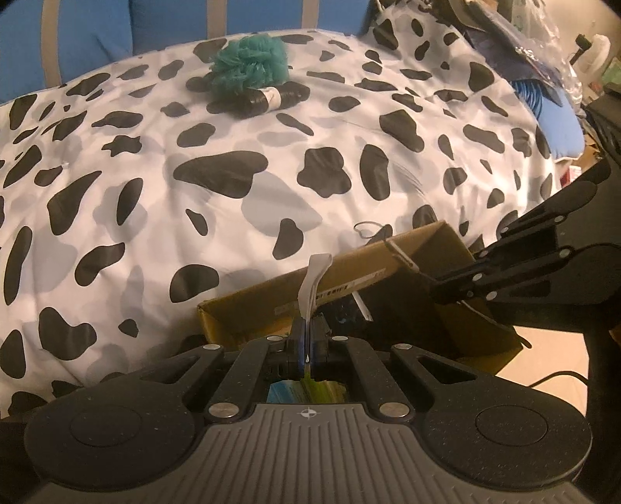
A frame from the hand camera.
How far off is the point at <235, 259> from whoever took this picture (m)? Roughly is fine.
Its depth is about 0.27 meters.
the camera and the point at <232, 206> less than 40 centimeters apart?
yes
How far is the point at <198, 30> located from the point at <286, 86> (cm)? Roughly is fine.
Roughly 31 centimeters.
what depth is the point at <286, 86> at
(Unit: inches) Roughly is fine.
Around 16 inches.
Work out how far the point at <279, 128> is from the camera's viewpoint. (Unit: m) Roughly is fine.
It's about 0.35 meters away.
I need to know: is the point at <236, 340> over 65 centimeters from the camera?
no
